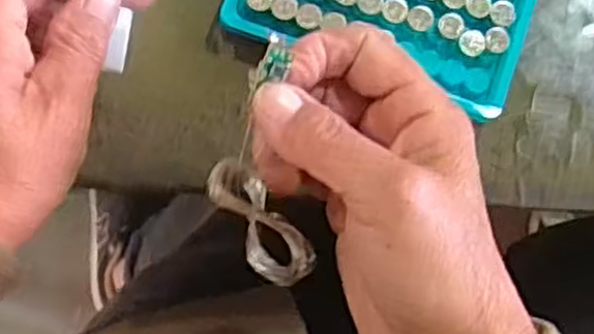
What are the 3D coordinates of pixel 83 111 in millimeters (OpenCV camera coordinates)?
(-76, -20, 271)

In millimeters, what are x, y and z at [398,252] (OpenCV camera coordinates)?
(32, 27, 244)

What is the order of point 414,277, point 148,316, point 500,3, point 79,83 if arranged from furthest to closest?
1. point 148,316
2. point 500,3
3. point 79,83
4. point 414,277

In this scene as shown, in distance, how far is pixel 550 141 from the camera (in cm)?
35.1

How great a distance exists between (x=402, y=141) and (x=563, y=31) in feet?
0.441

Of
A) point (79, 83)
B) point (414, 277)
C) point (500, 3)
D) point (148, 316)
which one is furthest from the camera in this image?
point (148, 316)

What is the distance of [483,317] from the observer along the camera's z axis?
248 mm

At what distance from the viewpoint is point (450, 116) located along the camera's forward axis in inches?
10.50

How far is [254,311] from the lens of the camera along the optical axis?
44.5 centimetres

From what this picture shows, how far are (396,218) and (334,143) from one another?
32 mm

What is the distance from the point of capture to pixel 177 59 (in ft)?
1.139

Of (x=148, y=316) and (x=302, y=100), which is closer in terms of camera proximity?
(x=302, y=100)

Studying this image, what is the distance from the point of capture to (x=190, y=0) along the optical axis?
0.349 meters

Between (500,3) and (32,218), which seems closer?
(32,218)

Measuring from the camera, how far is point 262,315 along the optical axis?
1.439 feet

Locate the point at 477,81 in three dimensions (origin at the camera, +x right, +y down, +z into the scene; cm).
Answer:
(8.0, -3.8, 34.2)

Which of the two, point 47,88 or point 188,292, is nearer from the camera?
point 47,88

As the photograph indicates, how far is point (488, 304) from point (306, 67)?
0.327ft

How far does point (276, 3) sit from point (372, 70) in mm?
79

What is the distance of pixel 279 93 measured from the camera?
26.1 centimetres

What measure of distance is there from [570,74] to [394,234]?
0.158 m

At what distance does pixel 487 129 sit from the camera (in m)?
0.350

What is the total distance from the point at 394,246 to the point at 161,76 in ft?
0.503
